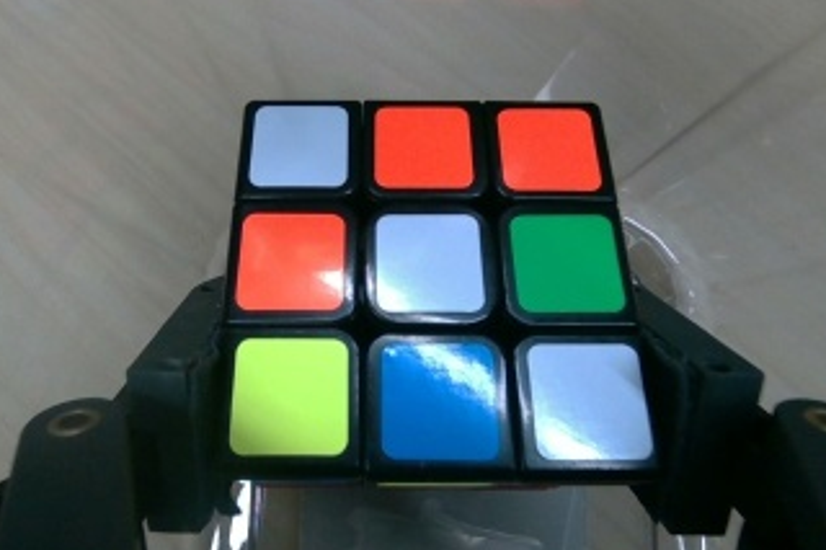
**Could a parallel gripper set to 7.7 centimetres close around the cube? (yes/no)**
Yes

